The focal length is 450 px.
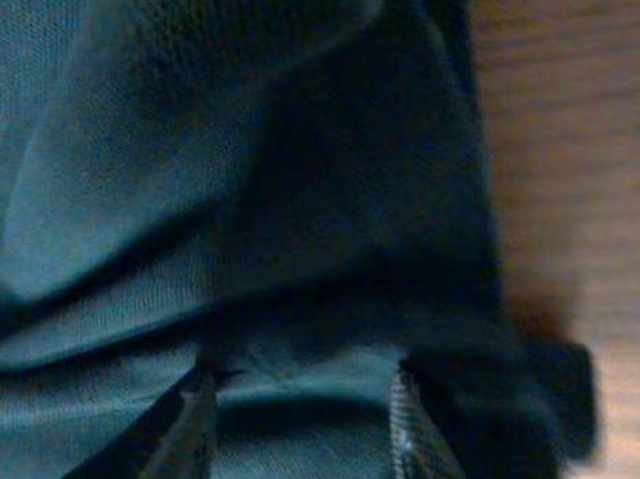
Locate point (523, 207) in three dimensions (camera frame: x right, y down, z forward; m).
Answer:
(0.037, -0.006, 0.082)

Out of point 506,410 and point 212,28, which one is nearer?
point 212,28

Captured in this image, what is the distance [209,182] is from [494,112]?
0.170ft

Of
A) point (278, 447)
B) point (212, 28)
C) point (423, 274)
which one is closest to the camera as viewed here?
point (212, 28)

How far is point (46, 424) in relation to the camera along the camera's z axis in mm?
122

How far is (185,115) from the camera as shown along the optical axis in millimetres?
77

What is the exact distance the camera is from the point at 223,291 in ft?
0.309

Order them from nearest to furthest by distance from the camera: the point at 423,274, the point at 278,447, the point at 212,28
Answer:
the point at 212,28
the point at 423,274
the point at 278,447

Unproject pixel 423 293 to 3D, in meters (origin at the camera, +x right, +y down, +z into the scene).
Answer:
(0.021, 0.011, 0.091)

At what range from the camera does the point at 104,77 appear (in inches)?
2.95

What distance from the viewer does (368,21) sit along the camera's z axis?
0.227ft

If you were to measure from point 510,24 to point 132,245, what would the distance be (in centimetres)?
8.0

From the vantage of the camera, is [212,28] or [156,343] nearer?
[212,28]

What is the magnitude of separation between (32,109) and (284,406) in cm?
8.5

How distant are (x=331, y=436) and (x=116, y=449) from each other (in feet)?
0.204

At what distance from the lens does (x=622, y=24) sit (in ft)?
0.220

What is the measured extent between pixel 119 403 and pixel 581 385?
10.8 centimetres

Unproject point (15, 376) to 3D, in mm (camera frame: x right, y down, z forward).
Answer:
(-80, 36, 114)

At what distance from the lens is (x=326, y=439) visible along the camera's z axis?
0.110 m

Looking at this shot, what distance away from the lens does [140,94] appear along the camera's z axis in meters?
0.075

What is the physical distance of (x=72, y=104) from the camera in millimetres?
79

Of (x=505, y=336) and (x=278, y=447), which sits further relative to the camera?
(x=278, y=447)

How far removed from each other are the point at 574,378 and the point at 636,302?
0.020m
